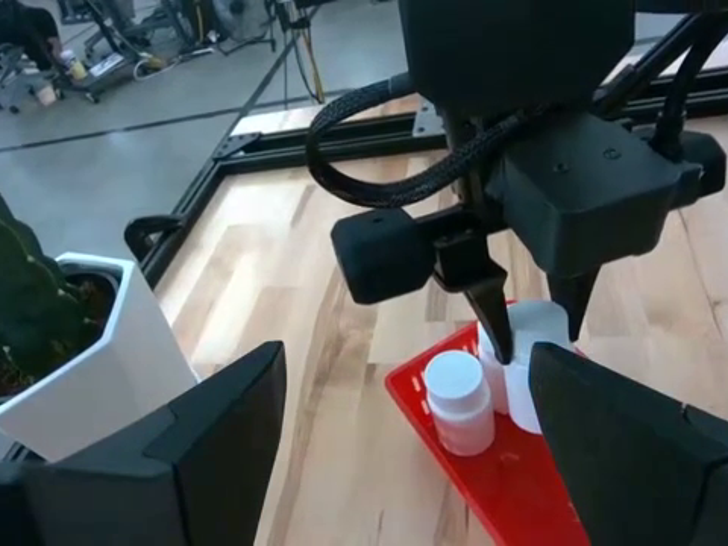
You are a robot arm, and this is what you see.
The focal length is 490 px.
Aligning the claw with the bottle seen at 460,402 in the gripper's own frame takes 4.8 centimetres to the right and 12.0 centimetres down.
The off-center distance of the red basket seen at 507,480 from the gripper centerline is 8.4 centimetres to the right.
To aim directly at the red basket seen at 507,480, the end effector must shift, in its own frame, down.
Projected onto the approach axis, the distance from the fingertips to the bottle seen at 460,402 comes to 16.1 centimetres.
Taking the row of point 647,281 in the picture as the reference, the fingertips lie below it.
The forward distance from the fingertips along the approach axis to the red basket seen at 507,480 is 16.4 centimetres.
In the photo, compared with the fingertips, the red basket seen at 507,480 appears lower.
